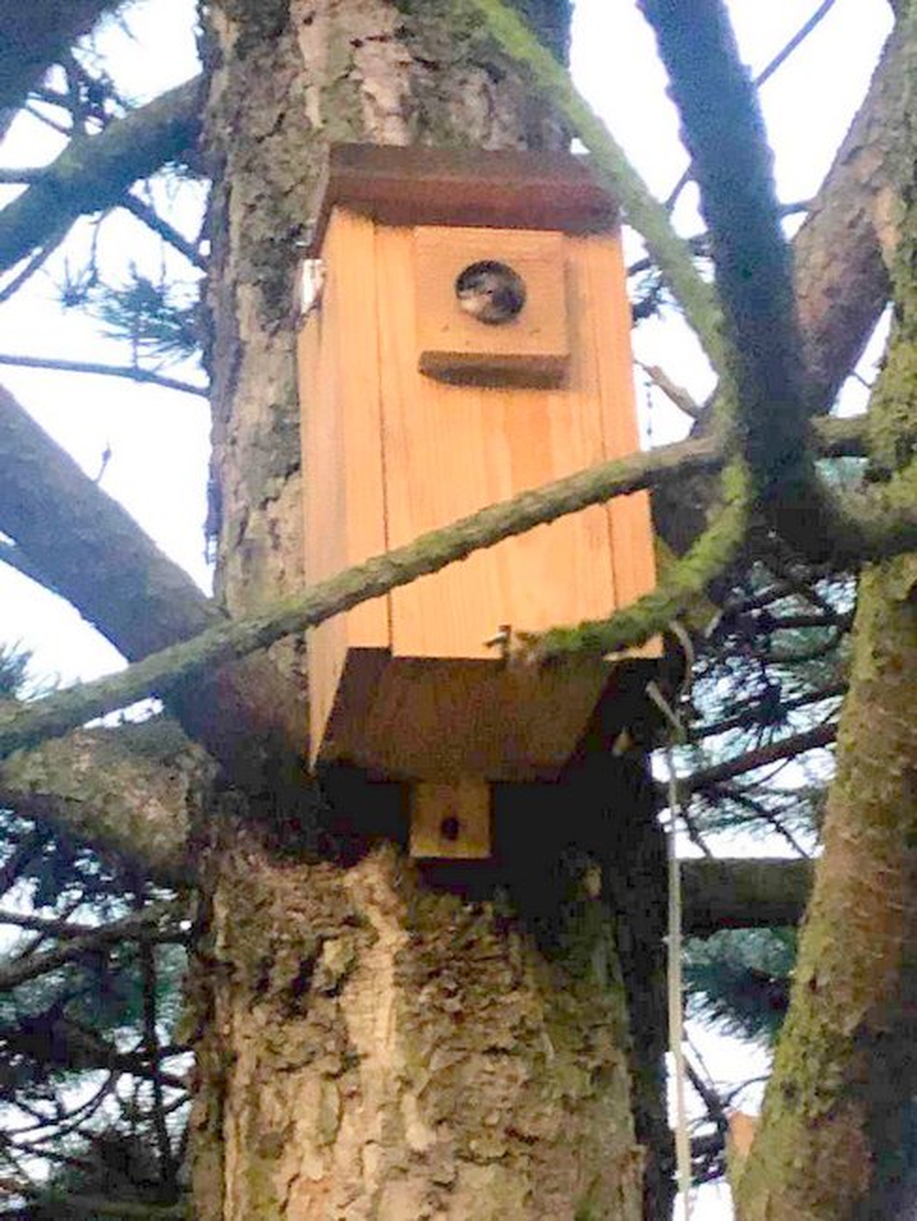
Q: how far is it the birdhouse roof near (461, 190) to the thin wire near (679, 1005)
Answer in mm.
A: 444 millimetres.
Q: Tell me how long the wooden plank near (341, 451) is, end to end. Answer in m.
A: 0.285 metres.
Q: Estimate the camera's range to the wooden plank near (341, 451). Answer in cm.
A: 151.0 centimetres.
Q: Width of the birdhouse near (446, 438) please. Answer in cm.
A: 17.8 centimetres.
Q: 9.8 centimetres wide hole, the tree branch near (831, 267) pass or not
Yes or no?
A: Yes.
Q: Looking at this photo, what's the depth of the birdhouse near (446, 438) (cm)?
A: 150.8 centimetres.
